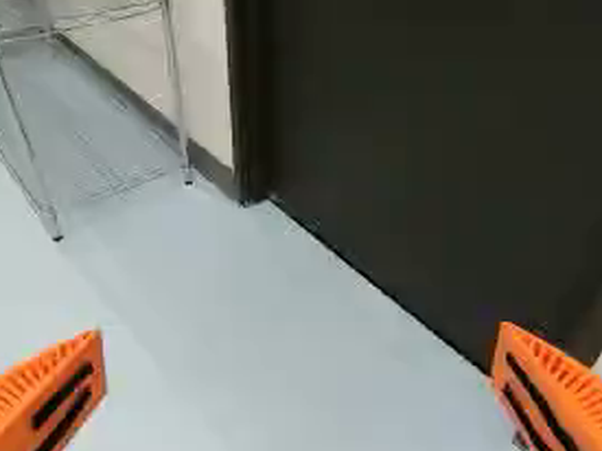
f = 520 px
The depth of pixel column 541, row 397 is 0.151 m.
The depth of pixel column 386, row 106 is 0.994 m.
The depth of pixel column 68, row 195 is 1.484 m.
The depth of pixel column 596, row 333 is 0.797 m.
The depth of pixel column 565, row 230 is 0.816 m.
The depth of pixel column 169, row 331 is 1.135 m.
